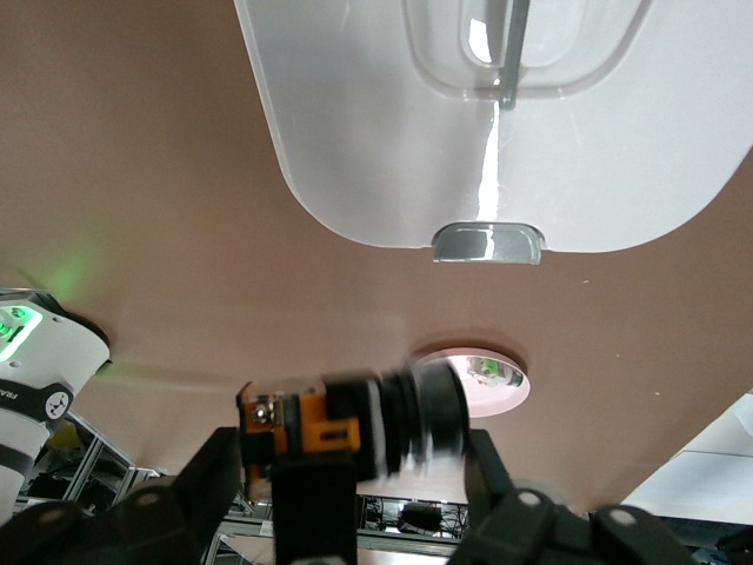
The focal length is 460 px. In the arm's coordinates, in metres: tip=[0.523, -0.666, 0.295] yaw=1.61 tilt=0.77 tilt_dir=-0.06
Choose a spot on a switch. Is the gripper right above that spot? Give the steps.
Switch: pixel (353, 423)
Where the gripper would land: (384, 201)
Error right in the picture ≈ 0.002 m
Error up in the picture ≈ 0.029 m, after correcting for the viewing angle (in raw pixels, the point is below the landing spot)
Picture right, in the arm's axes = (cos(yaw), sin(yaw)) = (cos(1.61), sin(1.61)) = (-0.039, 0.999)
Picture up, in the arm's axes = (-sin(yaw), cos(yaw)) = (-0.999, -0.039)
Move = error right × picture right + error up × picture up = 0.002 × (-0.039, 0.999) + 0.029 × (-0.999, -0.039) = (-0.029, 0.001) m
New position = tip + move = (0.523, -0.666) + (-0.029, 0.001) = (0.494, -0.665) m
Length of the move = √((-0.029)² + 0.001²) = 0.029 m
Lined up (within 0.02 m)? 0.029 ≥ 0.02, so no
